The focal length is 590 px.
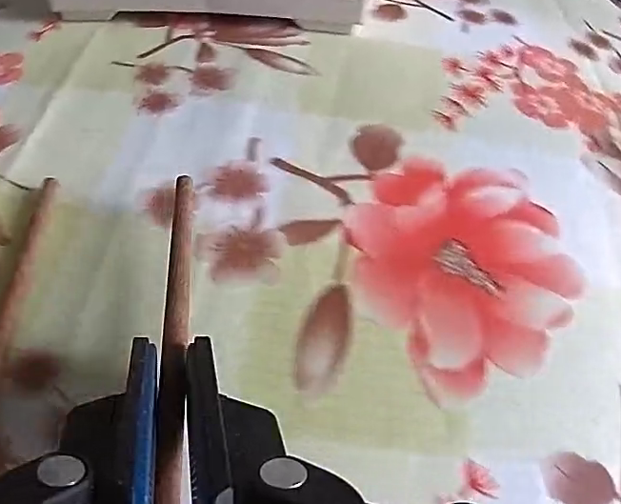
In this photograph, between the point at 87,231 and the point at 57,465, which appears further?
the point at 87,231

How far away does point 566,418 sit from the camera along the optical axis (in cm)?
14.3

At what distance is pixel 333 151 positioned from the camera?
0.639 feet

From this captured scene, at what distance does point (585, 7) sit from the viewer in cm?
29.6

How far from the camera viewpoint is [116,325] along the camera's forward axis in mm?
145

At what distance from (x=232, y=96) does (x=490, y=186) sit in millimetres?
97

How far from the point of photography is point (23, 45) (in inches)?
8.74

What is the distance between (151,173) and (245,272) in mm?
48

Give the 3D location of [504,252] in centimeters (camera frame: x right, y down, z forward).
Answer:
(6.0, 0.1, 17.5)

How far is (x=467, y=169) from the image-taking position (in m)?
0.20

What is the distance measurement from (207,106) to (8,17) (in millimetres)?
125

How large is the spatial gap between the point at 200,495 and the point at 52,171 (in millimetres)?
133

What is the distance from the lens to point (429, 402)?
0.468 feet

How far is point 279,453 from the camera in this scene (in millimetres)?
94

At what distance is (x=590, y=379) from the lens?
15.1cm

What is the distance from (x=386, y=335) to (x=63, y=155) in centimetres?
11.9

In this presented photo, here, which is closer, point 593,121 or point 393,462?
point 393,462

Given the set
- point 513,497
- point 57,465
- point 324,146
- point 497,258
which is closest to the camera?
point 57,465

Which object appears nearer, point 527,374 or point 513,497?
point 513,497

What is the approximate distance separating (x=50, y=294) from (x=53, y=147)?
62 mm

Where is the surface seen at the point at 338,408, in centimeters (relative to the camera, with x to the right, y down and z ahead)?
(0.8, 3.7, 13.9)

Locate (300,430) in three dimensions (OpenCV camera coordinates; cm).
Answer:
(-0.1, 4.2, 13.5)

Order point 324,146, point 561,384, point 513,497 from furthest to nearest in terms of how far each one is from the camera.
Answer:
1. point 324,146
2. point 561,384
3. point 513,497
